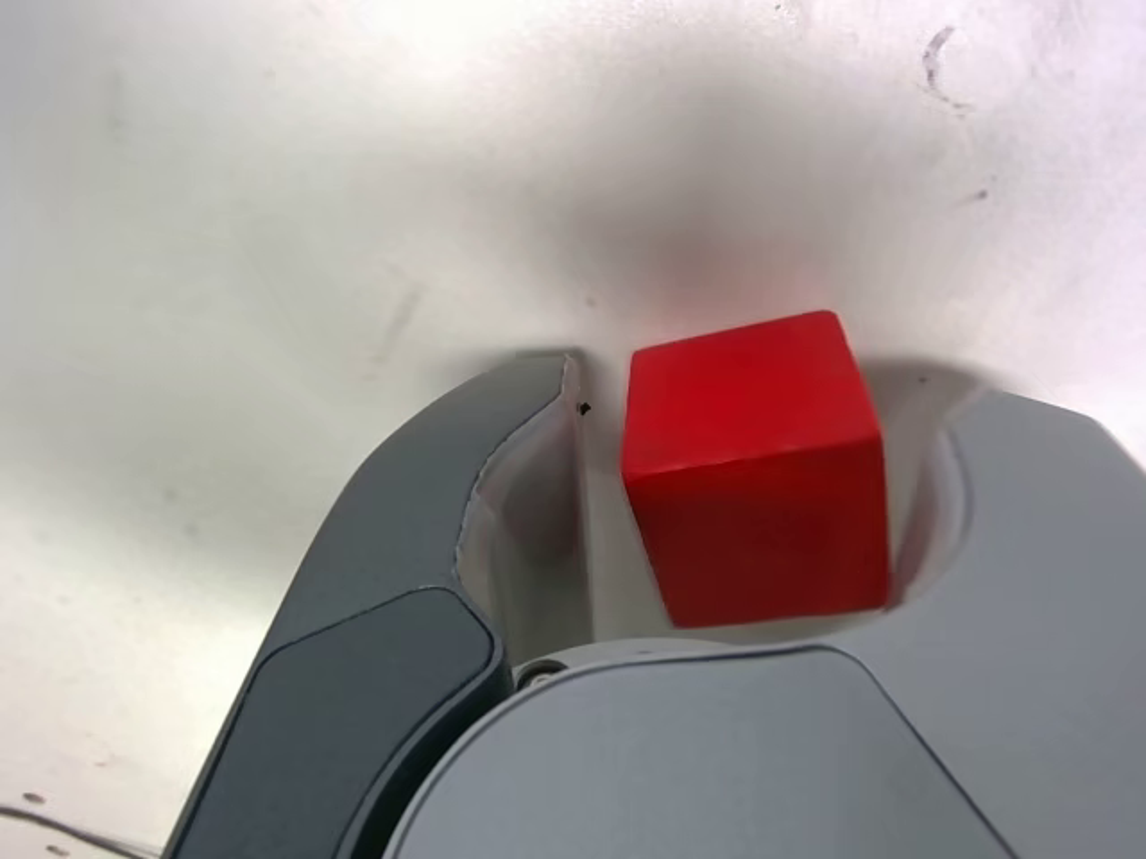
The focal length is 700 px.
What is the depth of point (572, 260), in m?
0.133
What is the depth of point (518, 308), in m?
0.141
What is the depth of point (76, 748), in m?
0.287
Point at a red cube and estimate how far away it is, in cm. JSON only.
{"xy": [754, 467], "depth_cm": 10.5}
